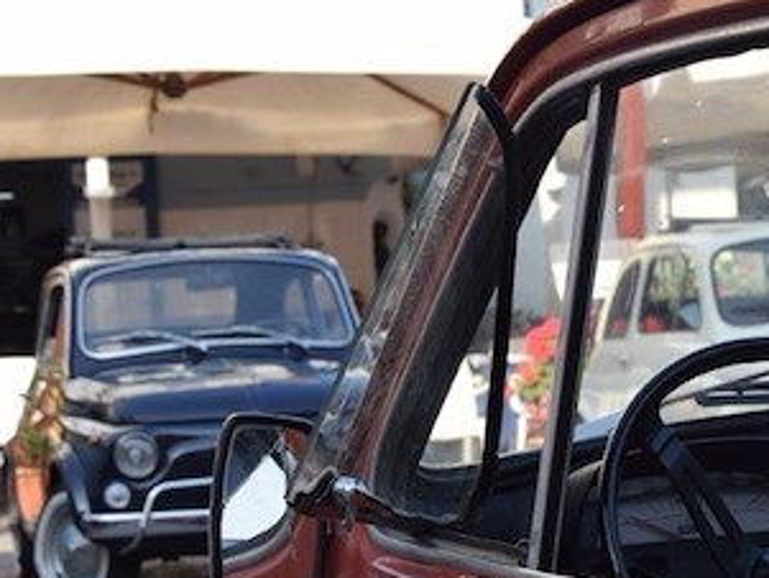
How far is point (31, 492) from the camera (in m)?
12.711
